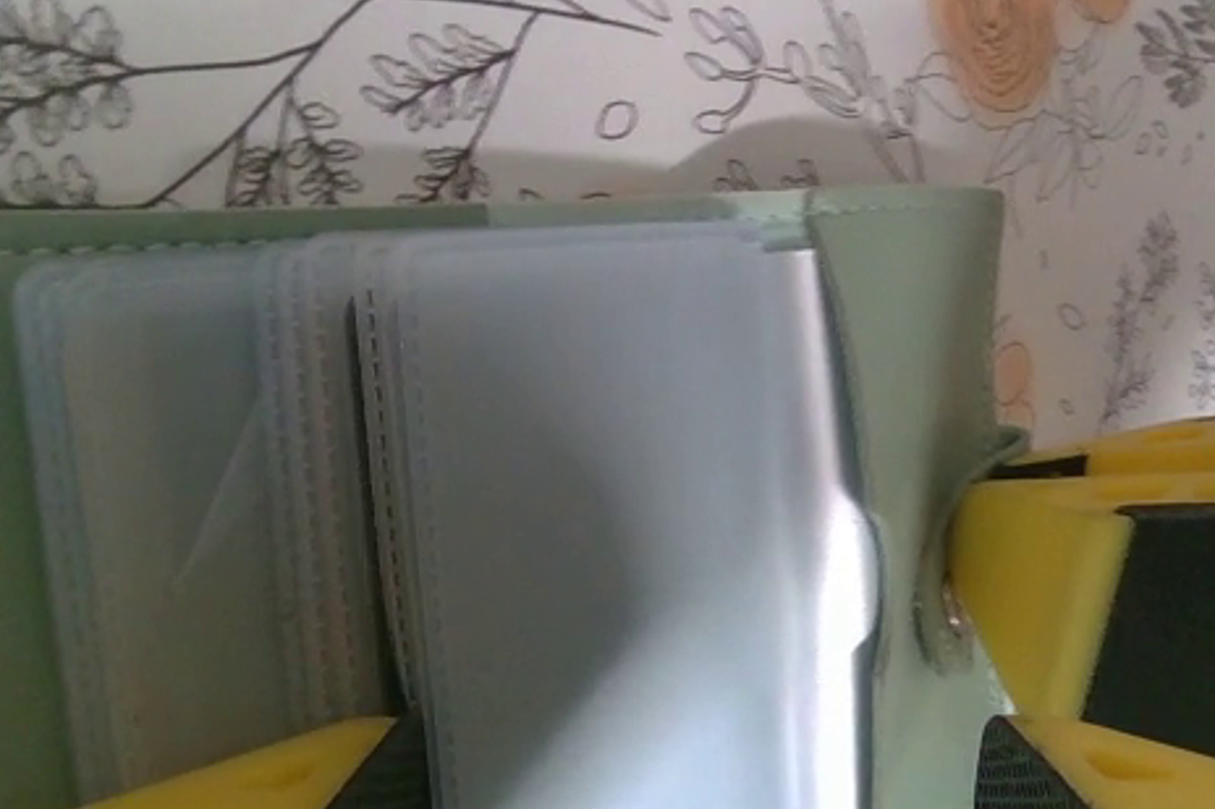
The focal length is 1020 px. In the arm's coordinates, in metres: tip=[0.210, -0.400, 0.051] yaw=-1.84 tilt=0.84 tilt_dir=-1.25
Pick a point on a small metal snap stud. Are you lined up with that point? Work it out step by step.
Small metal snap stud: pixel (954, 619)
Spot straight below the gripper: (580, 714)
Gap right in the image ~ 0.072 m
Gap up in the image ~ -0.003 m
Image right, in the arm's axes = (cos(yaw), sin(yaw)) = (cos(-1.84), sin(-1.84)) = (-0.266, -0.964)
Image up, in the arm's axes = (-sin(yaw), cos(yaw)) = (0.964, -0.266)
Move = gap right * image right + gap up * image up = 0.072 * (-0.266, -0.964) + (-0.003) * (0.964, -0.266) = (-0.022, -0.069) m
Target = tip + move = (0.210, -0.400) + (-0.022, -0.069) = (0.188, -0.469) m
Length of the move = sqrt((-0.022)**2 + (-0.069)**2) = 0.072 m
Lined up (within 0.02 m)? 0.072 >= 0.02, so no
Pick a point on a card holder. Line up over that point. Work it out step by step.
Card holder: pixel (891, 365)
Spot straight below the gripper: (580, 714)
Gap right in the image ~ 0.050 m
Gap up in the image ~ 0.037 m
Image right, in the arm's axes = (cos(yaw), sin(yaw)) = (cos(-1.84), sin(-1.84)) = (-0.266, -0.964)
Image up, in the arm's axes = (-sin(yaw), cos(yaw)) = (0.964, -0.266)
Move = gap right * image right + gap up * image up = 0.050 * (-0.266, -0.964) + 0.037 * (0.964, -0.266) = (0.022, -0.058) m
Target = tip + move = (0.210, -0.400) + (0.022, -0.058) = (0.232, -0.458) m
Length of the move = sqrt(0.022**2 + (-0.058)**2) = 0.062 m
Already lined up (within 0.02 m)? 0.062 >= 0.02, so no
